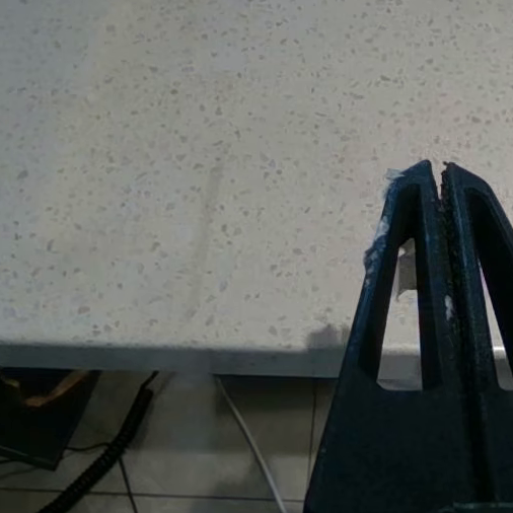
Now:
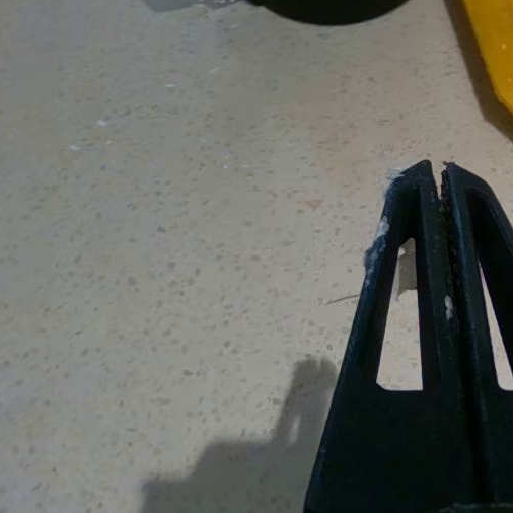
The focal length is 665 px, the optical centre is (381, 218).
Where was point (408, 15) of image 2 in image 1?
out of view
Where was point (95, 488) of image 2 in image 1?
[275, 158]
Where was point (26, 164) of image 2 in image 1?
out of view
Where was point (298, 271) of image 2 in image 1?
out of view
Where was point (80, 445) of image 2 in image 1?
[265, 119]
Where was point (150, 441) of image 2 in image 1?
[337, 129]
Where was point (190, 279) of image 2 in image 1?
[398, 0]
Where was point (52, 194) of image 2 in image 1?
out of view
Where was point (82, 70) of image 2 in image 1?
out of view
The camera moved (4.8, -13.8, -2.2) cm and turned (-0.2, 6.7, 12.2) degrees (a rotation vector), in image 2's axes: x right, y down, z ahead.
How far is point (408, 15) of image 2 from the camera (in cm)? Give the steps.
In image 1: out of view, so can't triangulate
Depth by eye: about 44.1 cm
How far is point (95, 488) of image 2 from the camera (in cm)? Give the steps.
In image 1: (275, 158)
Lens distortion: small
Corrected for the turn = (275, 158) rotated by (0.2, -6.7, -12.2) degrees = (183, 187)
Parallax in y = 187 - 488 = -301 px
Pixels from centre = 187 - 218 = -31 px
Depth = (focal length * move down - pixels from centre * move ahead) / parallax = (665 * (-13.8) - (-31) * (-2.2)) / (-301) = (-9177 - 68.2) / (-301) = -9245.2 / (-301) = 30.7 cm
